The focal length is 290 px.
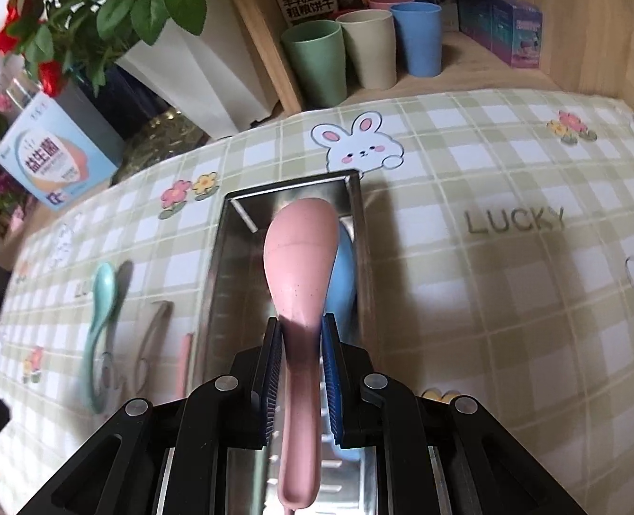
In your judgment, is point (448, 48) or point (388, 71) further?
point (448, 48)

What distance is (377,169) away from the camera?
23.5 cm

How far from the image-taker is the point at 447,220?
19.4 centimetres

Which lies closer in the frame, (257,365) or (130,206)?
(257,365)

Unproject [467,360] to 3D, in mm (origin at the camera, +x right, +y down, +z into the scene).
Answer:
(88, 59, 146)

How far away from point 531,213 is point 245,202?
0.217 metres

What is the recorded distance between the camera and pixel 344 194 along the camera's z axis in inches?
7.54

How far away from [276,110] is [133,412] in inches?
15.14

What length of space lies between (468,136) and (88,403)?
423 mm

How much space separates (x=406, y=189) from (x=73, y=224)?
487 mm

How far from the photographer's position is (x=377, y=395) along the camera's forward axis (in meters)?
0.074

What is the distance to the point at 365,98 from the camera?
0.334 metres

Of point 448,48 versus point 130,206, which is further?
point 448,48

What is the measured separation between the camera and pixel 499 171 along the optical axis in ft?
0.668

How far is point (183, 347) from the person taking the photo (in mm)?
195

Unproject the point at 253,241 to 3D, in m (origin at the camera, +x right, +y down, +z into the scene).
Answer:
(-0.049, -0.013, 0.223)

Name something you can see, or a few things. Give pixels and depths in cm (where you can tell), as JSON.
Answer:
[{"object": "steel utensil tray", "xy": [229, 246], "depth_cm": 18.9}, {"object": "pink spoon", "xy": [300, 265], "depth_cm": 12.5}, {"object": "blue spoon", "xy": [345, 270]}]

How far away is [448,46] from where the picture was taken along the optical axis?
1.241 ft
